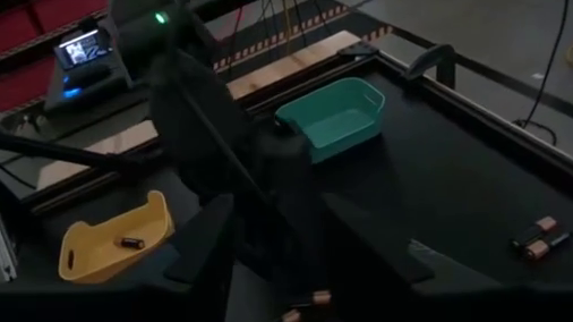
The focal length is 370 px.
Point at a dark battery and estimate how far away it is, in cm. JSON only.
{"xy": [544, 223], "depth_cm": 37.5}
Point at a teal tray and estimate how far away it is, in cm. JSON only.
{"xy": [334, 113], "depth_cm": 61.9}
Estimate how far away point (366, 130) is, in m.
0.54
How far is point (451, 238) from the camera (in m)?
0.41
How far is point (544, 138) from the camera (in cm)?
143.3
